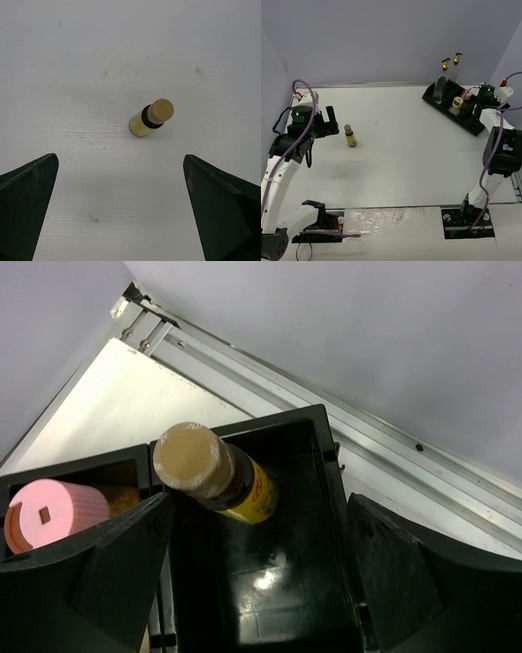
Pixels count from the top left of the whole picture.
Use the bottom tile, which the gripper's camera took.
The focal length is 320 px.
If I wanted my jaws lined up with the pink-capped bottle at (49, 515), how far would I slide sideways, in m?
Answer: 0.121 m left.
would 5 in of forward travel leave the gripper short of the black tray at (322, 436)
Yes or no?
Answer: No.
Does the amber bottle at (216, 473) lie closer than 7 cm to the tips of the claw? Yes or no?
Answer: Yes.
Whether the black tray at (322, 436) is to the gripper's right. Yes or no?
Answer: Yes.
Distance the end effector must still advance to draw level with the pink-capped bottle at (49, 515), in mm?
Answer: Around 12 mm.
